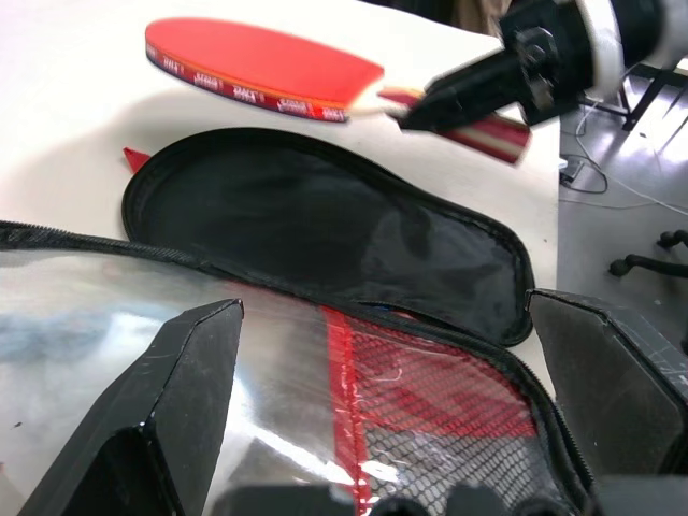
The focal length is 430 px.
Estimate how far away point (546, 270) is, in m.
0.280
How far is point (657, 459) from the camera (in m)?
0.062
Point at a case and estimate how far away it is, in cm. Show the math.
Pixel: (323, 231)
Edges: (142, 167), (532, 277)
Apparent span = √((532 - 142)² + (277 - 167)²) = 405 px
Actual span ≈ 25.7 cm
Distance from the camera = focal length · actual span / apparent span = 430 · 25.7 / 405 = 27.3 cm
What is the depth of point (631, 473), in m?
0.066
